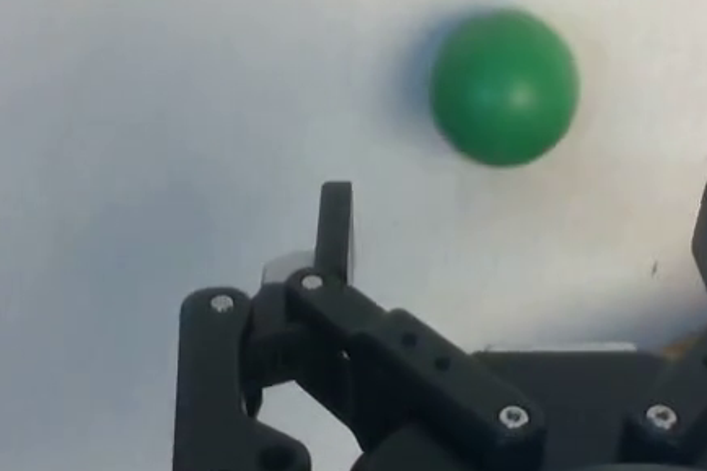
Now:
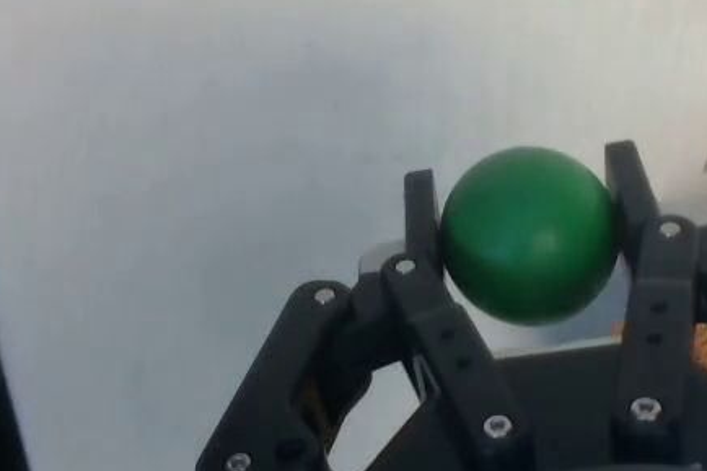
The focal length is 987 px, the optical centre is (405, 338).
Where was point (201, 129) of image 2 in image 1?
[107, 219]
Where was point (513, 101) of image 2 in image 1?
[460, 204]
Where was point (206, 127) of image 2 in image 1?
[113, 217]
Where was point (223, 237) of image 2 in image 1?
[131, 326]
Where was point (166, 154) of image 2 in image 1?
[66, 242]
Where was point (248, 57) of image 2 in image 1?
[165, 149]
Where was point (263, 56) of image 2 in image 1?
[182, 148]
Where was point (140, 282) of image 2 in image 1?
[33, 369]
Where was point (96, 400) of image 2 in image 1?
out of view
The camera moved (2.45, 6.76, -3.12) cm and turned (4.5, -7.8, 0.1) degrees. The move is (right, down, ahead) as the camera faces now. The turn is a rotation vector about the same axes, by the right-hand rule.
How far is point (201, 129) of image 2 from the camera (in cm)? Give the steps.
Same point in image 1: (107, 219)
Lens distortion: small
Without the rotation = (107, 219) rotated by (-4.5, 7.8, -0.1) degrees = (250, 300)
Parallax in y = 300 − 129 = 171 px
Pixels from centre = 300 − 338 = -38 px
Depth = (focal length × move down − pixels from centre × move ahead) / parallax = (987 × 6.76 − (-38) × (-3.12)) / 171 = (6672.12 − 118.56) / 171 = 6553.56 / 171 = 38.3 cm
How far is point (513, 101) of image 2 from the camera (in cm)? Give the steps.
Same point in image 1: (460, 204)
Lens distortion: small
Without the rotation = (460, 204) rotated by (-4.5, 7.8, -0.1) degrees = (596, 281)
Parallax in y = 281 − 101 = 180 px
Pixels from centre = 281 − 338 = -57 px
Depth = (focal length × move down − pixels from centre × move ahead) / parallax = (987 × 6.76 − (-57) × (-3.12)) / 180 = (6672.12 − 177.84) / 180 = 6494.28 / 180 = 36.1 cm
